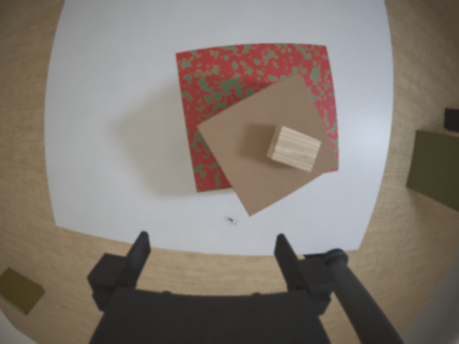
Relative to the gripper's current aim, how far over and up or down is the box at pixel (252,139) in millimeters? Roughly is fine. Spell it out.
right by forty-six millimetres, then up by sixty millimetres

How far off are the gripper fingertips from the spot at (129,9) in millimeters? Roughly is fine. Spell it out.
three hundred ninety-nine millimetres

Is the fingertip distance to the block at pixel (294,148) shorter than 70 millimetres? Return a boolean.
false

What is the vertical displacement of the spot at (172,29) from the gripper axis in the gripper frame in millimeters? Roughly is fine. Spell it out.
up by two hundred forty-six millimetres

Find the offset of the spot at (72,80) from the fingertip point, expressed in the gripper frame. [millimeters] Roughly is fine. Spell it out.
left by two hundred sixty-nine millimetres, then up by one hundred seventy-eight millimetres, then forward by two hundred six millimetres

